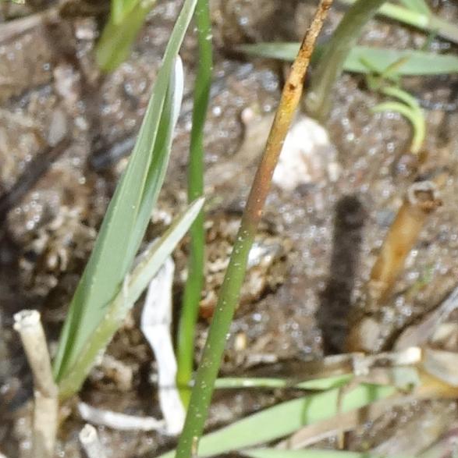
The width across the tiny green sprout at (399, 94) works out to 0.5 centimetres.
